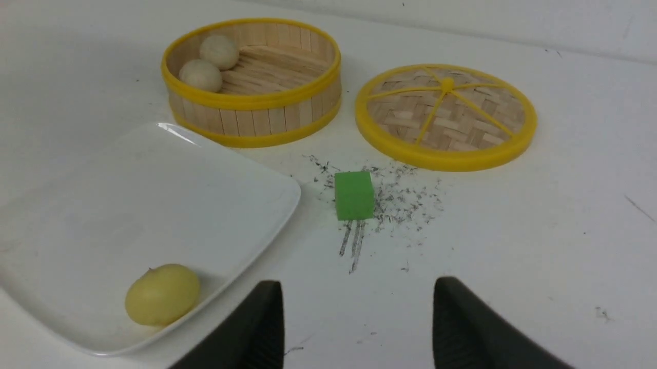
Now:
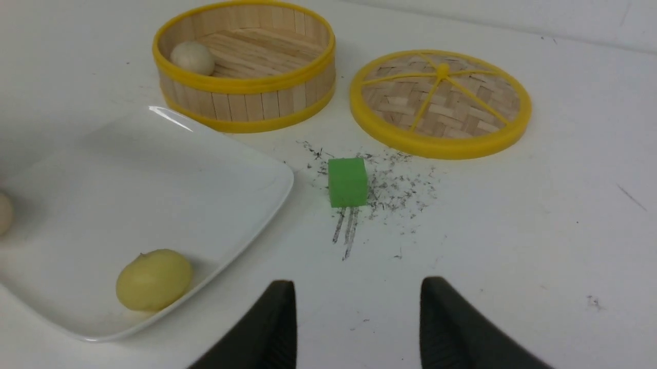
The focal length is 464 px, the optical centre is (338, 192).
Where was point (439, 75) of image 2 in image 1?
[444, 89]
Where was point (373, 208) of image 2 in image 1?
[380, 220]
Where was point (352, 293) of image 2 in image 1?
[359, 307]
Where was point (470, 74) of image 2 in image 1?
[474, 87]
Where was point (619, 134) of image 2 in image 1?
[625, 144]
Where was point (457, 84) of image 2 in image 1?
[462, 97]
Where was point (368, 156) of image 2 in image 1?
[374, 169]
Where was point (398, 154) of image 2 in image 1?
[404, 166]
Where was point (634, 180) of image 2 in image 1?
[642, 190]
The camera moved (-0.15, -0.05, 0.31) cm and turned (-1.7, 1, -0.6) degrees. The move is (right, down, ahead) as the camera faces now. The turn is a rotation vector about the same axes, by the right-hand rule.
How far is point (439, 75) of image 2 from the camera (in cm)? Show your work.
Match in image 1: (444, 89)
Lens distortion: small
With the camera's turn undone = (444, 89) rotated by (1.7, -1, 0.6) degrees = (437, 76)
Disparity in x = 437 - 439 = -2 px, too small to triangulate
Depth by eye ≈ 56.3 cm
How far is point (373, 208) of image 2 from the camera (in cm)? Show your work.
Match in image 1: (380, 220)
Lens distortion: small
With the camera's turn undone = (380, 220) rotated by (1.7, -1, 0.6) degrees = (372, 207)
Disparity in x = 372 - 373 = -1 px, too small to triangulate
Depth by eye ≈ 45.6 cm
